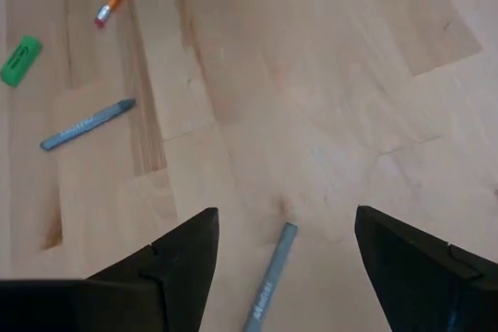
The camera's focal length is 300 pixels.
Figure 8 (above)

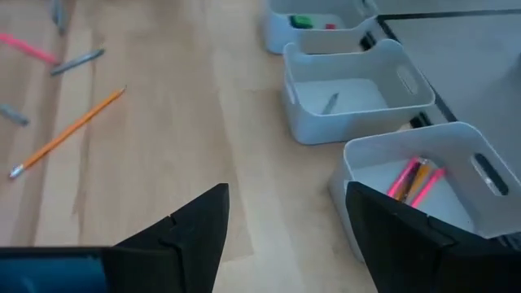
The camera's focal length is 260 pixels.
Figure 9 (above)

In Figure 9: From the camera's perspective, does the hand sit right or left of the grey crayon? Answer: right
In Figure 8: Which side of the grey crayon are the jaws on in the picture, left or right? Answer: right
